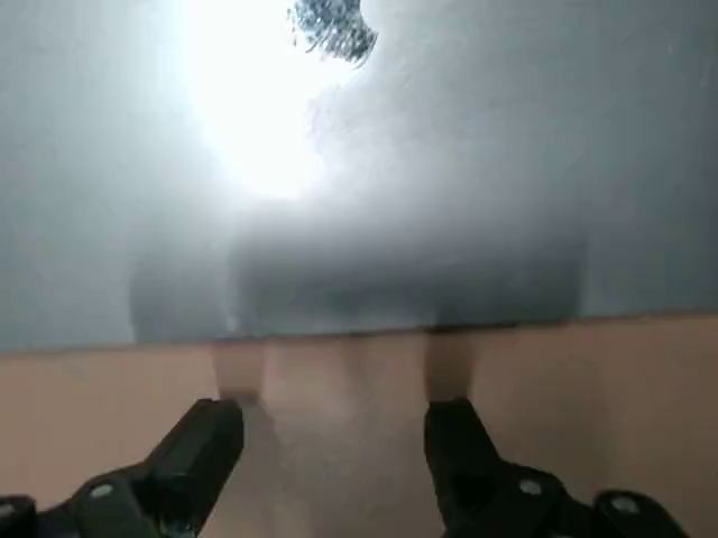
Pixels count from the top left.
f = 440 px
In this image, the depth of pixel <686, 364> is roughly 161 millimetres.
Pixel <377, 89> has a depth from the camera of 145 millimetres.
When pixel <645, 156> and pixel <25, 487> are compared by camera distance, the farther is pixel <25, 487>.
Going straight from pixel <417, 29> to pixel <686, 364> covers 156 millimetres.
